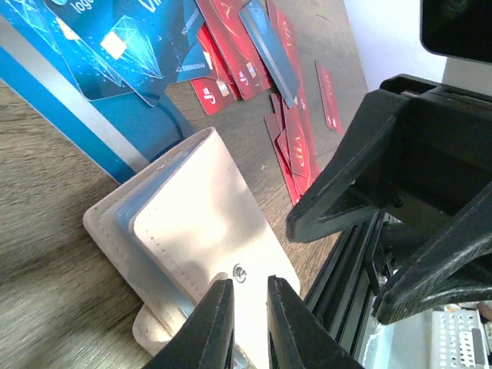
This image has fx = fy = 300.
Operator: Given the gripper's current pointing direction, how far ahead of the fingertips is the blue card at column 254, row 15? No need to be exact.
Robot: 21 cm along the approach axis.
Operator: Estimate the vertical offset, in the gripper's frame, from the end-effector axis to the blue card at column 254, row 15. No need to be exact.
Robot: Move the gripper 10 cm up.
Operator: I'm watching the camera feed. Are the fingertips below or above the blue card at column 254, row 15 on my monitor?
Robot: The fingertips appear below the blue card at column 254, row 15 in the photo.
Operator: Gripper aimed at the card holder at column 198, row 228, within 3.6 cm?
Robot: Yes.
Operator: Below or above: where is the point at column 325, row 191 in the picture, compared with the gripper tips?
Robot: In the picture, the point at column 325, row 191 is above the gripper tips.
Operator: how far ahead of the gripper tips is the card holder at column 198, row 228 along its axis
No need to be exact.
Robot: Still 3 cm.
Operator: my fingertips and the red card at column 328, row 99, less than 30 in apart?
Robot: Yes.
